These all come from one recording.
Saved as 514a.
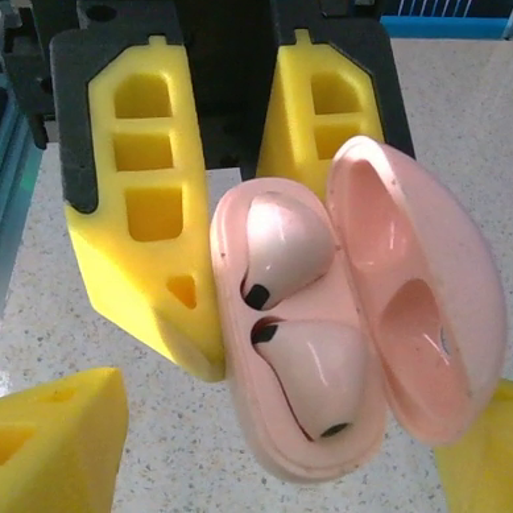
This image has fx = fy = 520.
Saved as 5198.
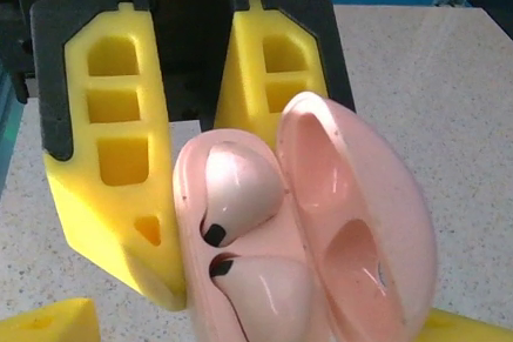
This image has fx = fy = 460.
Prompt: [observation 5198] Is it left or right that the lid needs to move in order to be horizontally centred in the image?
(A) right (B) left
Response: (B)

